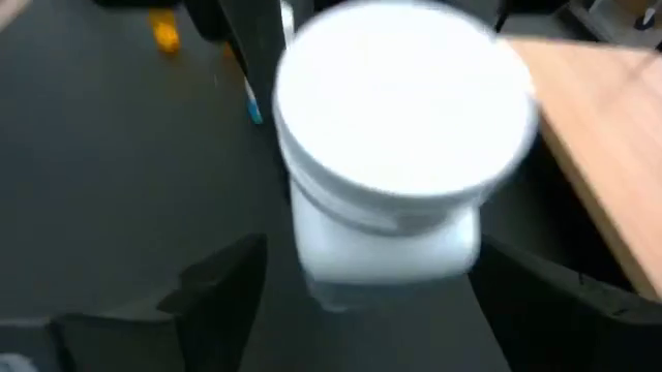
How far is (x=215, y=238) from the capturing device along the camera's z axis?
225 millimetres

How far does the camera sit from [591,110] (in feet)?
0.956

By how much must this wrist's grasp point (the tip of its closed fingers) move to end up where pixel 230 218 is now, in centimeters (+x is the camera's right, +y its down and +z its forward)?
(-8.3, 0.3, 12.7)

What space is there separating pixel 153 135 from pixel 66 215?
8.5 cm

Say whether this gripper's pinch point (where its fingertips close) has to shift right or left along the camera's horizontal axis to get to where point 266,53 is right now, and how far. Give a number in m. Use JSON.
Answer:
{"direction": "left", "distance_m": 0.028}

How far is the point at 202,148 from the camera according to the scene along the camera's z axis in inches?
10.64

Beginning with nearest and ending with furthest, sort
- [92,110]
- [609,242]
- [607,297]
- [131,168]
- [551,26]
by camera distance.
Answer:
[607,297] < [609,242] < [131,168] < [92,110] < [551,26]

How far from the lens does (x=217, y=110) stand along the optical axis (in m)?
0.298

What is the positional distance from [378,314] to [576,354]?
154 millimetres

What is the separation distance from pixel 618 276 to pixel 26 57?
1.752 ft

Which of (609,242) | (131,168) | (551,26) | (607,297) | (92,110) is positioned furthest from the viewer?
(551,26)

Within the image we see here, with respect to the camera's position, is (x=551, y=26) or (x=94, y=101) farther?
(x=551, y=26)

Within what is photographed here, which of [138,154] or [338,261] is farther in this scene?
[138,154]

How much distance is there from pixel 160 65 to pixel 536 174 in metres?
0.369

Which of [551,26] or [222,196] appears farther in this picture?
[551,26]

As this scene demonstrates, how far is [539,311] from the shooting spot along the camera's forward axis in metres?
0.073

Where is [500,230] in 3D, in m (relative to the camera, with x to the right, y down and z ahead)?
(0.130, 0.034, 0.259)

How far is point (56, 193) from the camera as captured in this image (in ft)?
0.752

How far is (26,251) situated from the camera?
20.4cm

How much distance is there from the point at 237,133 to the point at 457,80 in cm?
25.5

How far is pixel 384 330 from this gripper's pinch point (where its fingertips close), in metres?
0.119

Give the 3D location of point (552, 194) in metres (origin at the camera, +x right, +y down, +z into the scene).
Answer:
(0.193, 0.006, 0.290)

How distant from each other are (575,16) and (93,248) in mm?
655

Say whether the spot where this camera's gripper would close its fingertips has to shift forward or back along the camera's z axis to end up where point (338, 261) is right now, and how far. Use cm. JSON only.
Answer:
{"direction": "back", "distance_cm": 4.3}

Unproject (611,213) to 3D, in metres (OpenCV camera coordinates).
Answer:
(0.189, 0.017, 0.224)

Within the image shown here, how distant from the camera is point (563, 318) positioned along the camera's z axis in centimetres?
6.6

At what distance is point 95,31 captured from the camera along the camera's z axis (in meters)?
0.344
